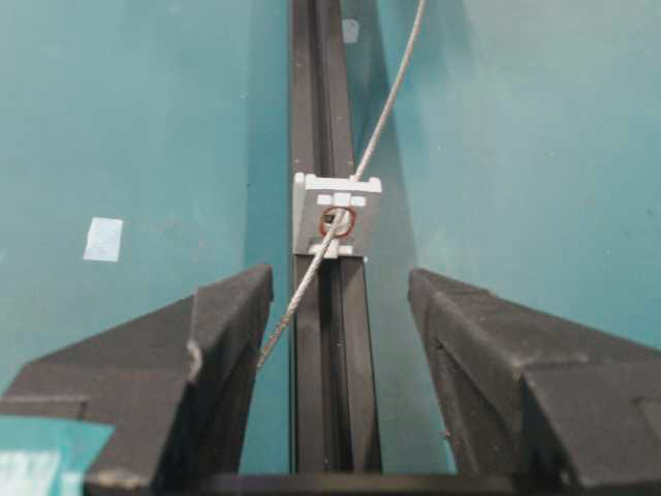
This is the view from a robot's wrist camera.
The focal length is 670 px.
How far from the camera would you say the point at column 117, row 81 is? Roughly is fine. The depth is 27 centimeters.
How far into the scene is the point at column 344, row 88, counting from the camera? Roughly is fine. 23 centimeters or so.
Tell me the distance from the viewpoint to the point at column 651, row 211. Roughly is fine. Its depth is about 27 centimeters.
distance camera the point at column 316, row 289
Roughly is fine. Close to 18 centimeters.
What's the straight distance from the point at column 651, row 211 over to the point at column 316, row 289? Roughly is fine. 16 centimeters or so.
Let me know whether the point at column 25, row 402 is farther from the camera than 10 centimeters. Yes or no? No
